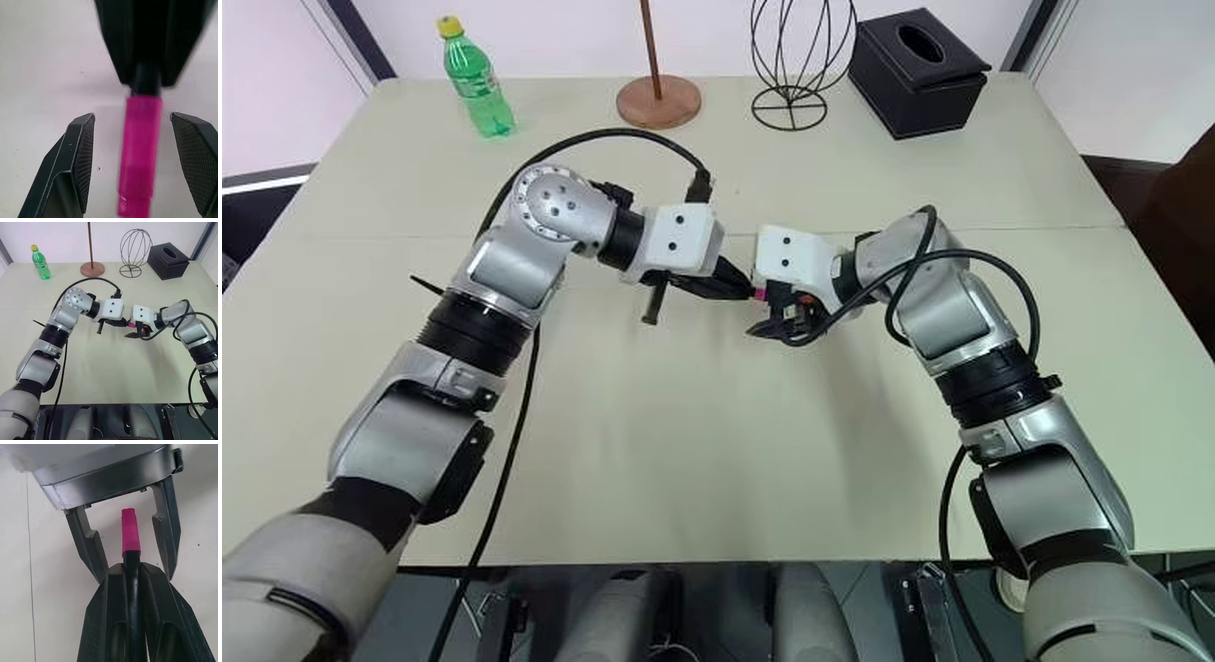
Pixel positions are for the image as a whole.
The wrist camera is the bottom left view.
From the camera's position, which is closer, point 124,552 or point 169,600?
point 169,600

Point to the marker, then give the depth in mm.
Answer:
[132,580], 86 mm

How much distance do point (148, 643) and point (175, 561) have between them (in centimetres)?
6.1

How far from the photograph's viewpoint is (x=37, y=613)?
0.800 ft

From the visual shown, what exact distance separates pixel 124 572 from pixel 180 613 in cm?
3.0

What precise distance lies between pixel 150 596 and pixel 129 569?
2.3 centimetres

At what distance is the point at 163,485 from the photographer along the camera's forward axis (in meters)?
0.09

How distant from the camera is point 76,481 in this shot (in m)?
0.07

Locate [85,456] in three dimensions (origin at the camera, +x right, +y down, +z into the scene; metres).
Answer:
(-0.009, -0.037, 0.069)

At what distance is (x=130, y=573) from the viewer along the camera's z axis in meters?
0.09

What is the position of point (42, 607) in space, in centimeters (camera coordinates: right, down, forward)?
(-9.0, 7.4, 24.3)

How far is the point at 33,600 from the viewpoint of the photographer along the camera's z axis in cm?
25.6

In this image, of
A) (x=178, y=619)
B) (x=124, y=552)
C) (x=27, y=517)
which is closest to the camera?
(x=178, y=619)

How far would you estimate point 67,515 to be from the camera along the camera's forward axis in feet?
0.35

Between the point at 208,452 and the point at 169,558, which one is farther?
the point at 208,452

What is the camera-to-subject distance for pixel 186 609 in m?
0.06

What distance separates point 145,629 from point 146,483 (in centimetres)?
6.3

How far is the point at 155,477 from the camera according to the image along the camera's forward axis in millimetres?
78
